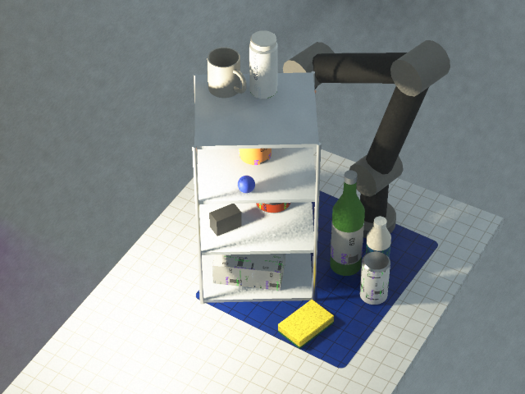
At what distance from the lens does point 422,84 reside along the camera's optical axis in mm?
3059

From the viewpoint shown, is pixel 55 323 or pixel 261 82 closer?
pixel 261 82

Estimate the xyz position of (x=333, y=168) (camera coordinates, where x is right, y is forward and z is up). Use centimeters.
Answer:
(18.6, 369.6, 7.4)

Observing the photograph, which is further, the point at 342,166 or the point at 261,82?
the point at 342,166

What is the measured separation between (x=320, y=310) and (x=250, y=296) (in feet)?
0.574

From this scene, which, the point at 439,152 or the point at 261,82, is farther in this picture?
the point at 439,152

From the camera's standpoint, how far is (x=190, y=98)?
5258mm

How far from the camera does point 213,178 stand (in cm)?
317.7

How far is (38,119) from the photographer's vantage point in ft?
16.972

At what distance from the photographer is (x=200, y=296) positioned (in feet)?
10.953

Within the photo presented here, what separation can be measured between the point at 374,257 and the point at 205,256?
43.2cm

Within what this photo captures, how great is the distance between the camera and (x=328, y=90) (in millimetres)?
5287

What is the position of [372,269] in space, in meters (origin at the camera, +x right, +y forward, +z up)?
(0.254, 3.270, -0.168)

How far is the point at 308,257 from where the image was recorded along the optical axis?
135.91 inches

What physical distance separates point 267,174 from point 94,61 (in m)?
2.368

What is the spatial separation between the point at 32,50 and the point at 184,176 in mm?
947

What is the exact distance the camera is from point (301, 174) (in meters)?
3.186
